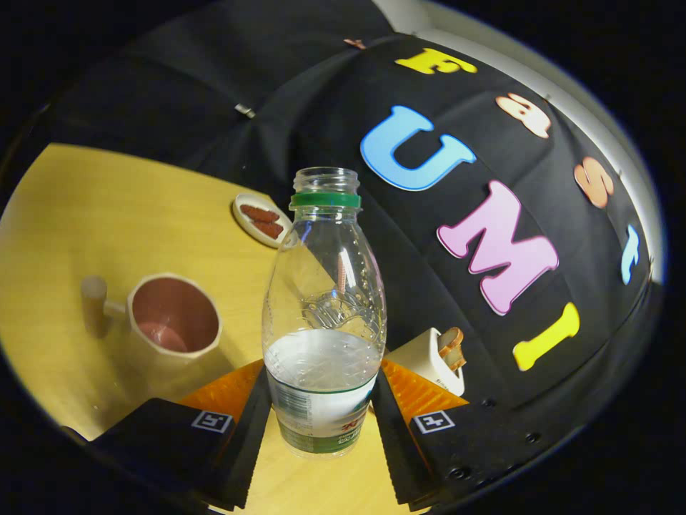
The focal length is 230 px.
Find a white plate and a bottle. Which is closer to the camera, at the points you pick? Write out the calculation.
White plate: at (244, 199), depth ~ 64.1 cm
Bottle: at (324, 308), depth ~ 9.2 cm
Compare the depths: 9.2 < 64.1
Closer: bottle
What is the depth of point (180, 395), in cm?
16.0
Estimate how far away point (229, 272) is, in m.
0.38
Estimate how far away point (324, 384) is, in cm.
9.2
